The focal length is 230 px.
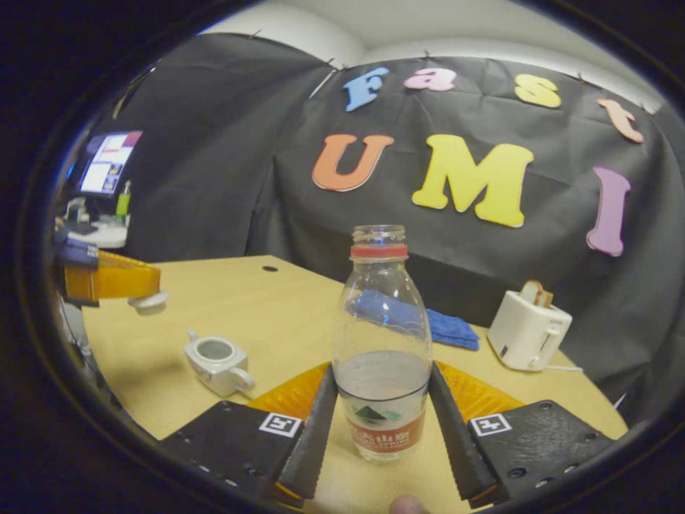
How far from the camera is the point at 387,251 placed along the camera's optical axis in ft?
0.368

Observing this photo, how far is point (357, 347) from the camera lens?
107 mm

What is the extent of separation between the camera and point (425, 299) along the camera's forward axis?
688 mm

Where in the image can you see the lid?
(148,303)

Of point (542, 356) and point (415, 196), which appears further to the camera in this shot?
point (415, 196)

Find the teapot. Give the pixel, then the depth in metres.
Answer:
(217, 364), 0.194 metres

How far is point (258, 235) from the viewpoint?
44.73 inches

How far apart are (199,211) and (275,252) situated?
45.0 cm

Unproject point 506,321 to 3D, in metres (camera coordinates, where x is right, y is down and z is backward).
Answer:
(0.418, 0.193, -0.455)

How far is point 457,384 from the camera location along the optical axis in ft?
0.299

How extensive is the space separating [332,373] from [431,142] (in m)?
0.873

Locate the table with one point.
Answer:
[263,314]

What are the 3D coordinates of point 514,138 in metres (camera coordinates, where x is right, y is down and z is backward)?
(0.570, -0.490, -0.526)

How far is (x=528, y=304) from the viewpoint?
39.2 centimetres

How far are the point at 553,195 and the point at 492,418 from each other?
2.495 ft

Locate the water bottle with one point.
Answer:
(381, 343)

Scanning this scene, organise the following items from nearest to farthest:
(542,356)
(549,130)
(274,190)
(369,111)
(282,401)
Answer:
(282,401), (542,356), (549,130), (369,111), (274,190)

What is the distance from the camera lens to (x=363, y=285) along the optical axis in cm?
11.5

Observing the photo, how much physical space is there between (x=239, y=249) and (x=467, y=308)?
110.9 centimetres

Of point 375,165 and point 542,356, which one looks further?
point 375,165

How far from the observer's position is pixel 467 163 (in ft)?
2.046
